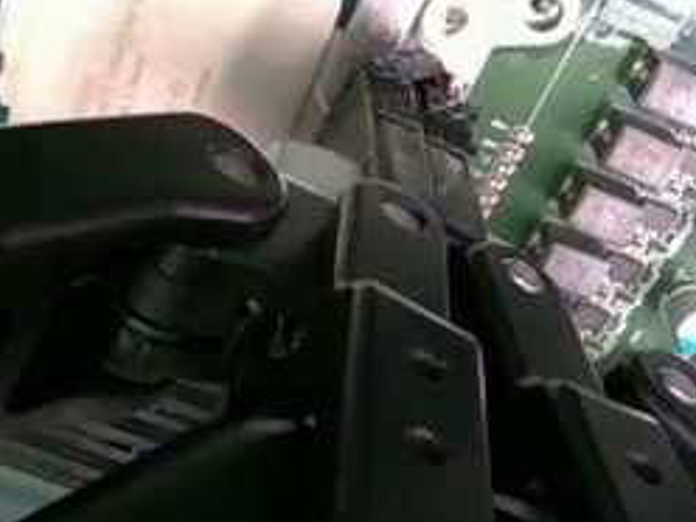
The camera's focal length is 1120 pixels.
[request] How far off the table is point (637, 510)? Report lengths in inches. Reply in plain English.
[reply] Measured up from the table, point (637, 510) is at 3 inches.
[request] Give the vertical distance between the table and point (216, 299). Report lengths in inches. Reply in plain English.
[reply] Relative to the table, the height of point (216, 299) is 2 inches.
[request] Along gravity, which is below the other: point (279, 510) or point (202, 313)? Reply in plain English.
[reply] The one that's lower is point (202, 313).
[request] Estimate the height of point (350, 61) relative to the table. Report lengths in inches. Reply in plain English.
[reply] Relative to the table, the height of point (350, 61) is 0 inches.
